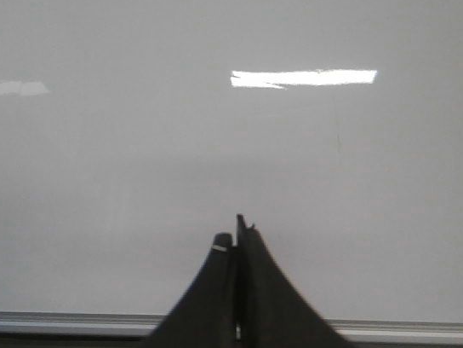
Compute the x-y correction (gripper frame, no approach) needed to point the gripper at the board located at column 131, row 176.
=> Shift 9.1cm to the left and 7.9cm down.
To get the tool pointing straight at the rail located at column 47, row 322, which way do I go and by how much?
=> You'd go 16.9cm to the left and 20.7cm down.
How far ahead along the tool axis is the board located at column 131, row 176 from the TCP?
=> Roughly 23.4cm ahead of the tips.
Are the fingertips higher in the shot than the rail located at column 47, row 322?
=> Yes.
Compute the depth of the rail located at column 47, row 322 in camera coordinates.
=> 37.8cm from the camera.
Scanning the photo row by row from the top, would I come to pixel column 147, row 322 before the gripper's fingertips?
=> No.
